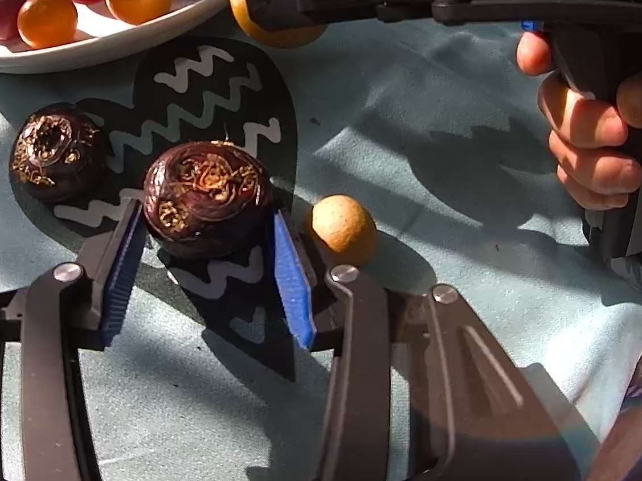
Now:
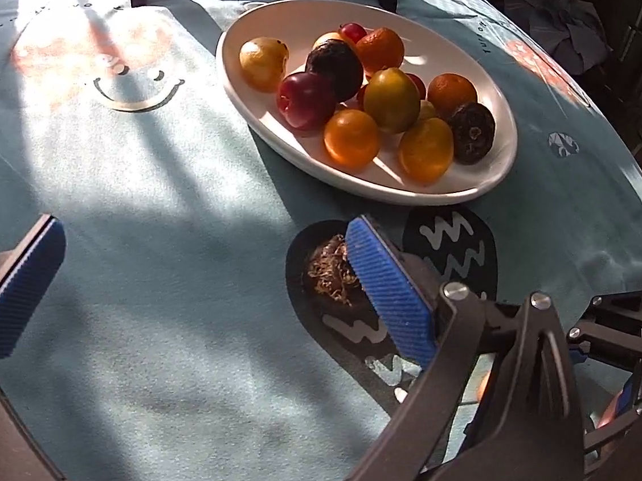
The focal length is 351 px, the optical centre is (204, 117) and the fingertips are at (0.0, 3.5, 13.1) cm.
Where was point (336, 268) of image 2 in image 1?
[30, 151]
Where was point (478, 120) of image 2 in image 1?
out of view
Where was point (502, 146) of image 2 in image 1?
out of view
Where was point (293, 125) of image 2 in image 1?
[1, 38]
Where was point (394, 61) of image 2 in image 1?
out of view
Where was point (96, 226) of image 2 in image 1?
out of view
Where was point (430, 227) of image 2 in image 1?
[170, 71]
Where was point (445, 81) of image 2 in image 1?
out of view
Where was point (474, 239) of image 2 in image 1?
[238, 65]
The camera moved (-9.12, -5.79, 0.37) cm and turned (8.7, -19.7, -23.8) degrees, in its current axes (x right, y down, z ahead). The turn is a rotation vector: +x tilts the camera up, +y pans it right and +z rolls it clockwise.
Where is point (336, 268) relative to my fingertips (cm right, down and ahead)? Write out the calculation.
Same point in image 1: (30, 151)
Lens distortion: too large to triangulate
Estimated depth: about 14.7 cm
Right of the camera: about 6.3 cm
Down from the camera: about 7.2 cm
From the fingertips = (right, down, depth) - fingertips = (6.3, 7.2, 14.7) - (0.0, 3.5, 13.1) = (6.3, 3.7, 1.6) cm
If I closed now, would that point be between the fingertips? no
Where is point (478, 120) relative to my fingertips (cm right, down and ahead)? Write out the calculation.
Same point in image 1: out of view, so can't triangulate
Estimated depth: about 19.4 cm
Right of the camera: about 19.6 cm
Down from the camera: about 0.2 cm
From the fingertips = (right, down, depth) - fingertips = (19.6, 0.2, 19.4) - (0.0, 3.5, 13.1) = (19.6, -3.3, 6.3) cm
If I closed now, would that point be between the fingertips? no
